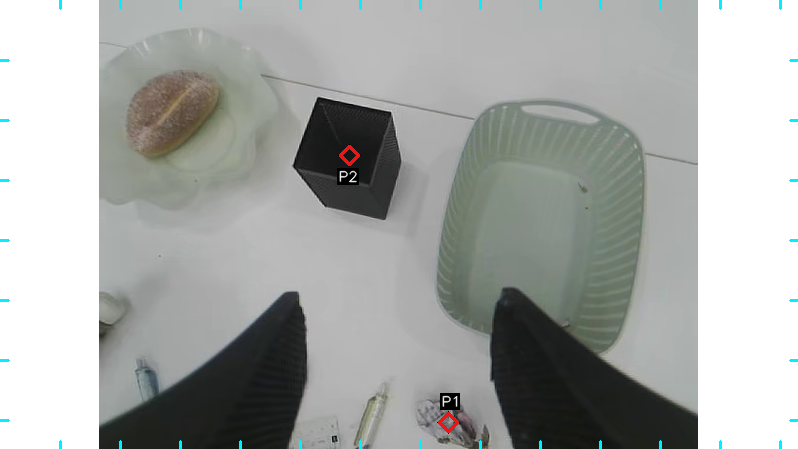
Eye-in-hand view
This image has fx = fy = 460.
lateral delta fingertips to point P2 My estimate is 4.4 cm left.
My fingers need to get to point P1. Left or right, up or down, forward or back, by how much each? Approximately 5.0 cm right, 27.8 cm down and 19.9 cm forward.
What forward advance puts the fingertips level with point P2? About 39.3 cm.
